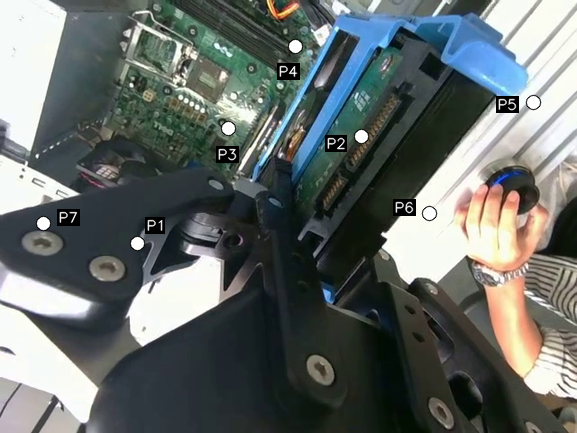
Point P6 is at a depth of fifty-two centimetres.
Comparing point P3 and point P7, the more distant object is point P3.
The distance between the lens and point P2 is eleven centimetres.
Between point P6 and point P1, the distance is fifty-one centimetres.
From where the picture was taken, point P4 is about thirty-eight centimetres away.
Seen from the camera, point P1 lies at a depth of eight centimetres.
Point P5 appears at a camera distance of forty-four centimetres.
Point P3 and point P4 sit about thirteen centimetres from each other.
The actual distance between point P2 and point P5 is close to forty-five centimetres.
